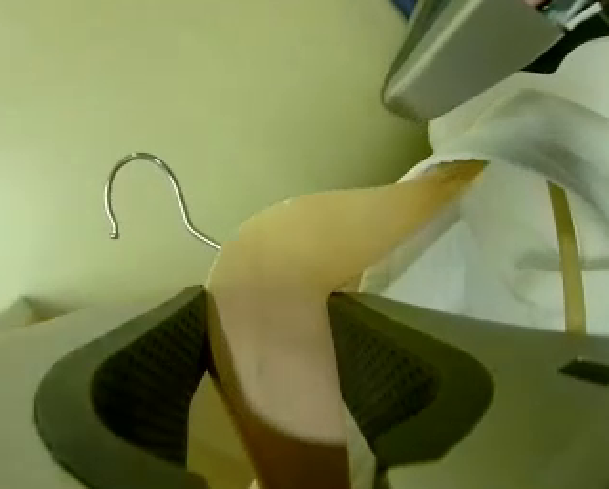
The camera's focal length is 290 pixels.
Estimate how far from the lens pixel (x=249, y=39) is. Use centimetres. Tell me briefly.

36.6 centimetres or so.

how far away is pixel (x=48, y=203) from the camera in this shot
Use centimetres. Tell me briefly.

27.7 centimetres from the camera.

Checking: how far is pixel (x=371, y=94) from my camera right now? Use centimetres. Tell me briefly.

Somewhere near 50.0 centimetres.

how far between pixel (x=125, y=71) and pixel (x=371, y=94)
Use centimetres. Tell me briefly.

About 43.7 centimetres.

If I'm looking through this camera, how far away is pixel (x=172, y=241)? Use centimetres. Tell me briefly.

Roughly 36.2 centimetres.

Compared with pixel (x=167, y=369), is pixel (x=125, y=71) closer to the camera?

no

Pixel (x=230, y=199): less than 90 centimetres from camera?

yes

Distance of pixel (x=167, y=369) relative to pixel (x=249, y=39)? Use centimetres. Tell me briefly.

Close to 46.0 centimetres.

